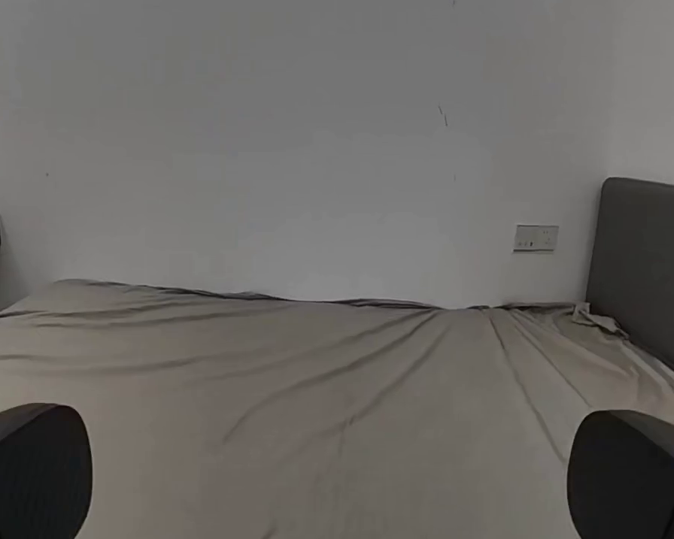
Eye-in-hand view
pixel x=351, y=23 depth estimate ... 1.190 m
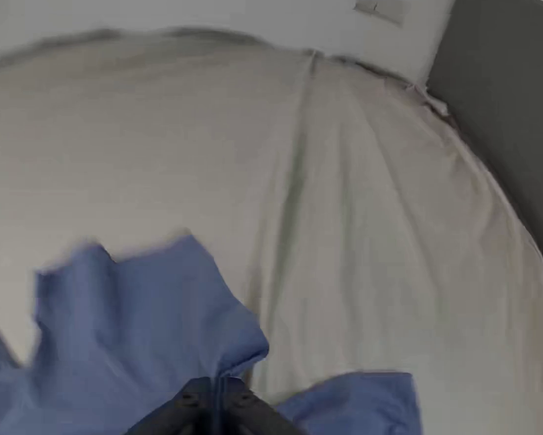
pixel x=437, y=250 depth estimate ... 0.323 m
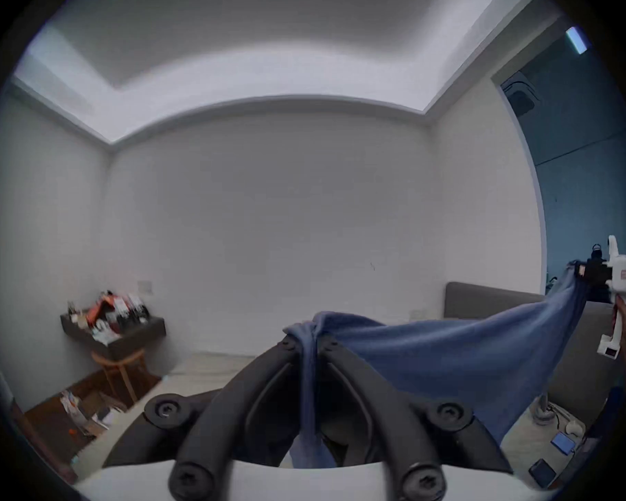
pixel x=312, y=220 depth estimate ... 1.297 m
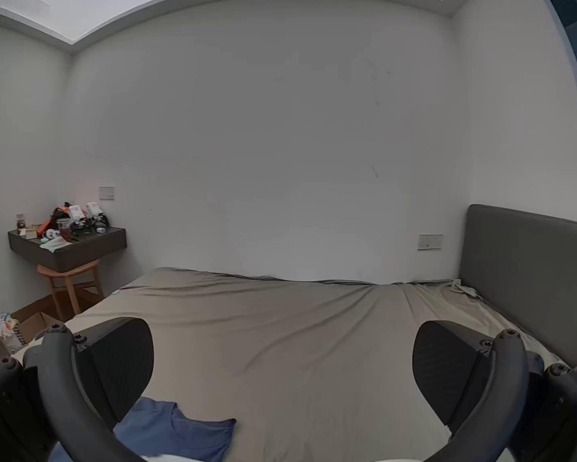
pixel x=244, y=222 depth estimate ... 1.316 m
